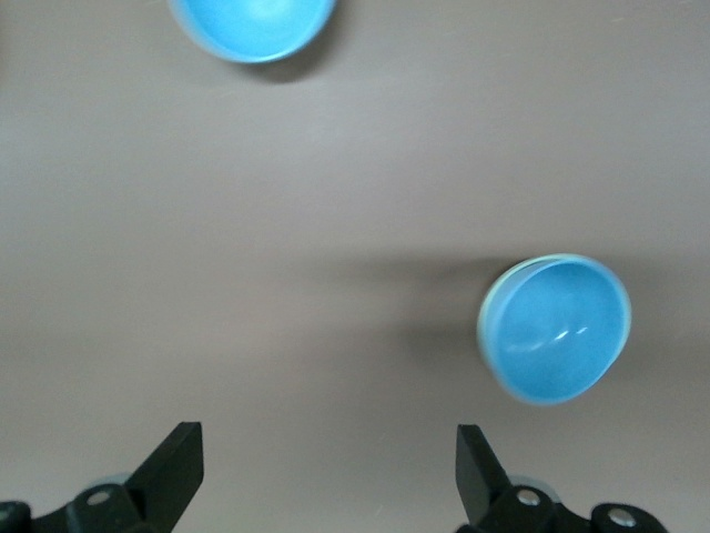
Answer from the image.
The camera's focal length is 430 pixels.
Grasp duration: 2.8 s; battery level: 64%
Which is farther from the spot the photo was taken from, the spot at pixel 362,504 or the blue bowl located at 559,330? Answer: Farther: the spot at pixel 362,504
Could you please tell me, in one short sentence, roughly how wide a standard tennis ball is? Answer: A standard tennis ball is roughly 6.7 centimetres in diameter.
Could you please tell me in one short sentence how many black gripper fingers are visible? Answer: There are two black gripper fingers visible.
The blue bowl located at 559,330 to the spot at pixel 362,205, how far? Answer: ~9 inches
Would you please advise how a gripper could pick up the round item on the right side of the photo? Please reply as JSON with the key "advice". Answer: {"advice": "Grip it gently by the rim, with one finger inside and one outside, and keep it level while lifting."}
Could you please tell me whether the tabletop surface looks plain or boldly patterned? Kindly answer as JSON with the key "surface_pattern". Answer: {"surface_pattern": "plain"}
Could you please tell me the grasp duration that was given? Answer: 2.8 seconds
